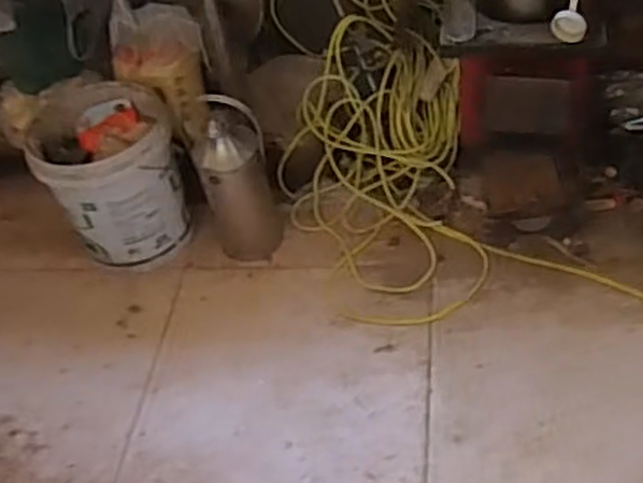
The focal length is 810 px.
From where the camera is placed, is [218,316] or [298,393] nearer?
[298,393]

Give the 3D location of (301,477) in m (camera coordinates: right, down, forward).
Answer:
(-0.036, 0.461, 1.638)

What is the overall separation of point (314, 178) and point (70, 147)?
2.010 ft

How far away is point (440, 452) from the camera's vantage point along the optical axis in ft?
5.324

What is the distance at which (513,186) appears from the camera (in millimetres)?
1966

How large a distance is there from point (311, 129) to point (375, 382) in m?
0.721

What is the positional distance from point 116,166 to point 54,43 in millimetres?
615

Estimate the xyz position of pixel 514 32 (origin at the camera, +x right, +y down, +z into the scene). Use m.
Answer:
(0.414, -0.448, 1.672)

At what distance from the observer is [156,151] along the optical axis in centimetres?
194.2

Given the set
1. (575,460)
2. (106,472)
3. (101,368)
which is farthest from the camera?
(101,368)

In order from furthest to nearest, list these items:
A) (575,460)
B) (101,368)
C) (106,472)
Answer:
1. (101,368)
2. (106,472)
3. (575,460)

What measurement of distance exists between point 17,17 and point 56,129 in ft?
1.449

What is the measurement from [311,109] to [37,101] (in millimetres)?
766

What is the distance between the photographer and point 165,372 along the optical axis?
188.9cm

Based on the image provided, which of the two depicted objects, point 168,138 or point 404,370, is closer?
point 404,370

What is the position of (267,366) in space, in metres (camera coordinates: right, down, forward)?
(-0.119, 0.278, 1.862)

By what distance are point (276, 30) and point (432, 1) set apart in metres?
0.503

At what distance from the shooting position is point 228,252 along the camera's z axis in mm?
2144

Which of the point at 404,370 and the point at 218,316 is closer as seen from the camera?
the point at 404,370

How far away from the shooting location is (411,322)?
6.070 feet

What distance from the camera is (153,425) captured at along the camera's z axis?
5.885ft

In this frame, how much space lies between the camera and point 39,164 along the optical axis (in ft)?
6.236

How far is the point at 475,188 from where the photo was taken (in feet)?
6.830
